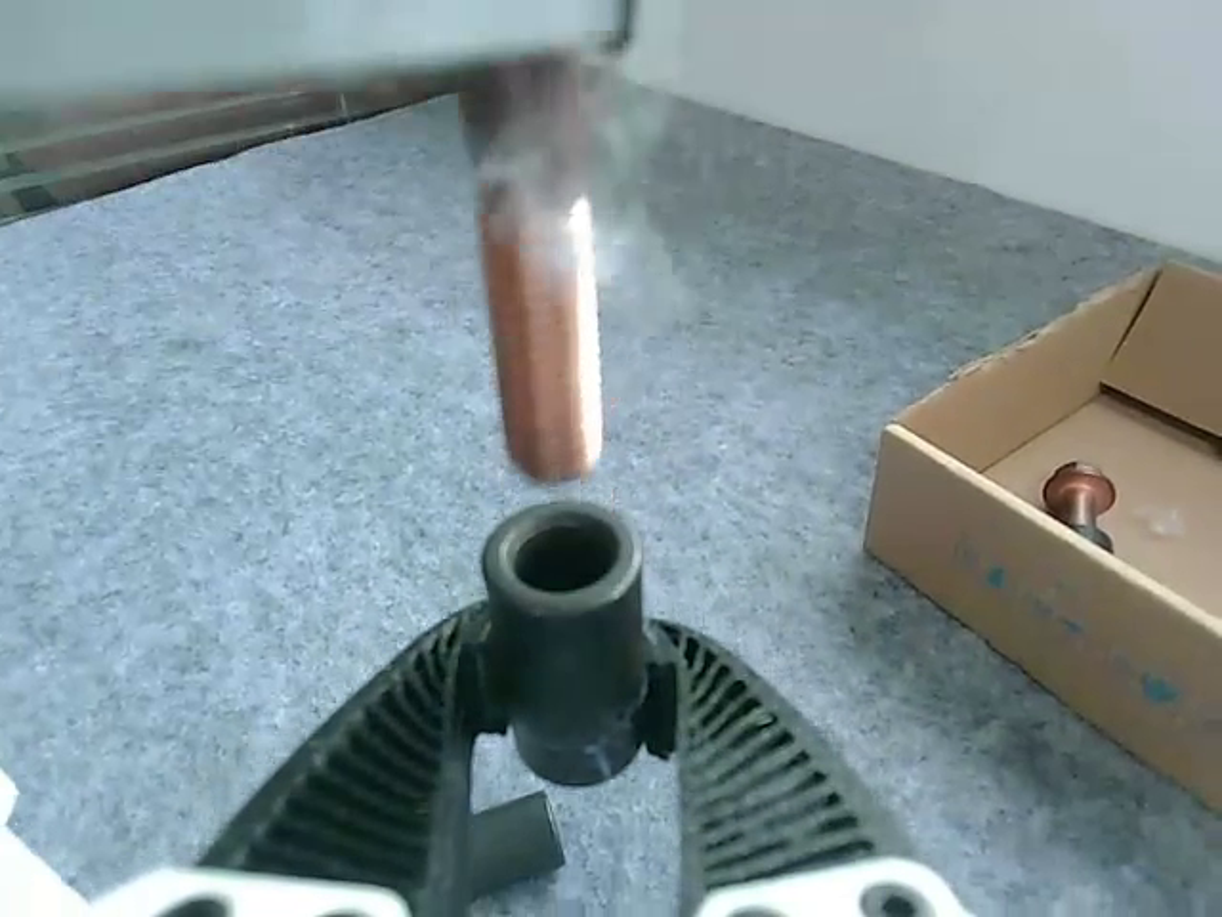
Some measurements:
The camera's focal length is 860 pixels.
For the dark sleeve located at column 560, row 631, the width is 0.7 in.
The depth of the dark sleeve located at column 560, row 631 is 3.8 in.
